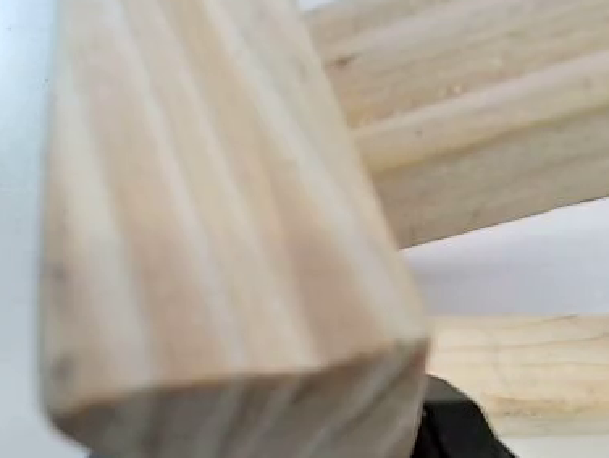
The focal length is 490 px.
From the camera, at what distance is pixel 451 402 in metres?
0.070

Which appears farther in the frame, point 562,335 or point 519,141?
point 562,335

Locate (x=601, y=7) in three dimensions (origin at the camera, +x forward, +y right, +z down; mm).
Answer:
(68, 38, -28)

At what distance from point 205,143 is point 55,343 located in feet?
0.086

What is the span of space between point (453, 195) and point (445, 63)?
0.67 inches

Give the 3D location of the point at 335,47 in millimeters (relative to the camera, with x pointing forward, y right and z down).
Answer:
(76, 4, -25)

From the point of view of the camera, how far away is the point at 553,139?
64mm

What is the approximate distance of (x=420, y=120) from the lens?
66 mm

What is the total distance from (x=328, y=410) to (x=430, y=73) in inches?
1.80

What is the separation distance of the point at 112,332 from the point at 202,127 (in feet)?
0.082

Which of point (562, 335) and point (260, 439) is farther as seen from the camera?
point (562, 335)

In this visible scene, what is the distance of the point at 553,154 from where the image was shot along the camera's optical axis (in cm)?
6.5

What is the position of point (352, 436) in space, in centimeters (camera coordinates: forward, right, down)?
(5.6, 0.6, 2.5)

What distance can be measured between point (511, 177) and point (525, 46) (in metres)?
0.016

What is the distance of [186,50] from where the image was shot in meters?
0.064

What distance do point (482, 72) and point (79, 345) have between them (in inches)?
2.28

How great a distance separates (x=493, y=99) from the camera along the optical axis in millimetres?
65

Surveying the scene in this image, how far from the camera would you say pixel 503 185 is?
0.067 metres

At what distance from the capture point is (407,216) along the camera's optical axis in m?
0.068

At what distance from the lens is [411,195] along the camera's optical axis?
0.066 m
